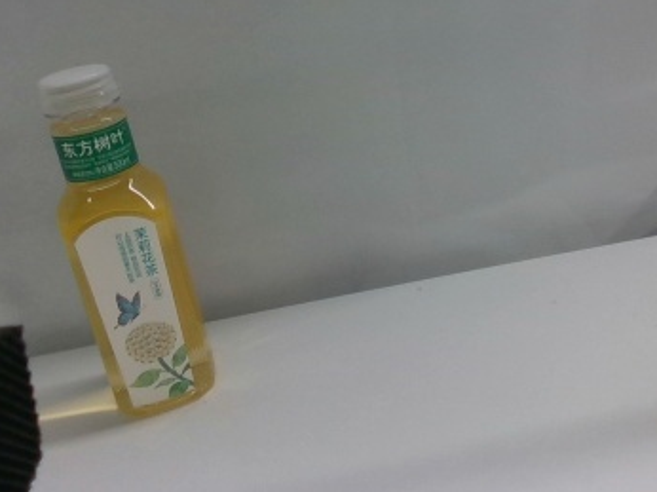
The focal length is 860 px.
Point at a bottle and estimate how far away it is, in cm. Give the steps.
Position in the image: (116, 215)
Edge pixels: (68, 70), (175, 407)
Size in the image = √((175 − 68)² + (407 − 70)²) = 354 px
Real size ≈ 21.3 cm
Distance = focal length × real size ÷ size in the image = 860 × 21.3 ÷ 354 = 51.7 cm
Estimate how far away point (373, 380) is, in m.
0.523
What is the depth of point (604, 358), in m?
0.500
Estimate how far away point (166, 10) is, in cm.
56.8
